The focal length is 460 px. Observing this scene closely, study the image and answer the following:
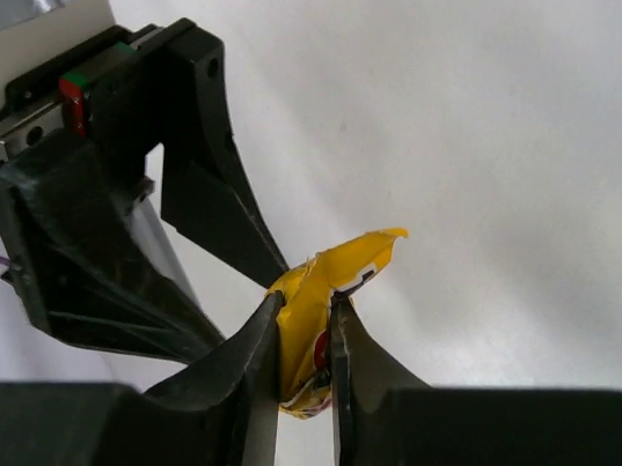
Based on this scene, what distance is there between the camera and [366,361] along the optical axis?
0.289 ft

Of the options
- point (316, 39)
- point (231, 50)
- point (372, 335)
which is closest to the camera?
point (372, 335)

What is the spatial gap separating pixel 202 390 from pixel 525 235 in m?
0.253

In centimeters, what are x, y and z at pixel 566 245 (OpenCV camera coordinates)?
(15.2, 0.8, 26.1)

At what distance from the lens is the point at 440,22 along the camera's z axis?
0.319 m

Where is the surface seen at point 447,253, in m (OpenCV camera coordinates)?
(0.091, 0.014, 0.299)

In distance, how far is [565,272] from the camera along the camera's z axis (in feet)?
0.854

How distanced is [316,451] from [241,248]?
7.93 inches

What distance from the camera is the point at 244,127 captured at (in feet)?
1.343

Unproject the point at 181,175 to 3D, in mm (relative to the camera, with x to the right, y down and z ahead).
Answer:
(-58, -26, 207)

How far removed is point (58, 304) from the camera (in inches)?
6.95

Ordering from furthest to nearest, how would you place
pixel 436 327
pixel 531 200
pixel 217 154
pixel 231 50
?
pixel 231 50, pixel 436 327, pixel 531 200, pixel 217 154

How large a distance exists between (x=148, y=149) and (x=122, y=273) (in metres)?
0.065

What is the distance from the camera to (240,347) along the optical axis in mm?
97

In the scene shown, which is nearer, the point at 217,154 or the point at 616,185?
the point at 217,154

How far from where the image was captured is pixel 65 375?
0.531m

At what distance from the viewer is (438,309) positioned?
29.9 centimetres

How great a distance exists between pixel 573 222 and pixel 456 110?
105 mm

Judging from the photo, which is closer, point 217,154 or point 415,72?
point 217,154

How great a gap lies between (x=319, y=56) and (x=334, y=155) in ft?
0.279

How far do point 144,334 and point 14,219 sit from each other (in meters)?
0.073

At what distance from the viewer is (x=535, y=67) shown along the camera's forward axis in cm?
28.1

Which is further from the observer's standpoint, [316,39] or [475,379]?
[316,39]
